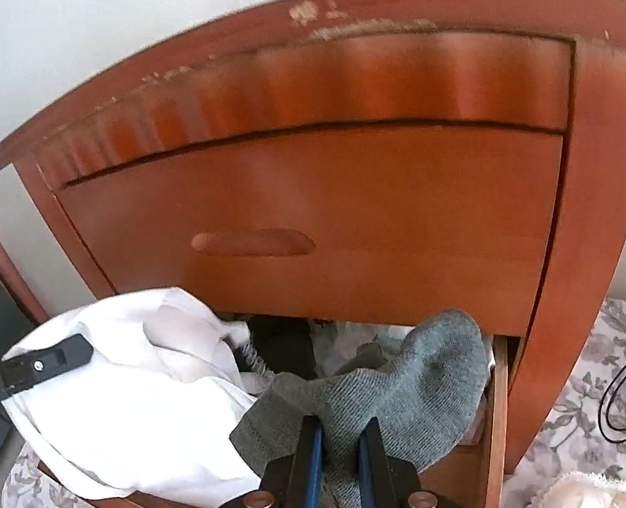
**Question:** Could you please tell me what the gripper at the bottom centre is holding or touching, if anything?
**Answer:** It is holding a grey knit item that looks like a sock.

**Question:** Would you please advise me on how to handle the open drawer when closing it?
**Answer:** Please tuck any overhanging fabric inside first, then push the drawer in gently so nothing gets caught.

**Question:** camera to the grey knit garment at <407, 385> distance pls
**Answer:** It's roughly 118mm from the lens.

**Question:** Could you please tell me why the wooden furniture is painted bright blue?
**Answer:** It's actually reddish-brown, not blue.

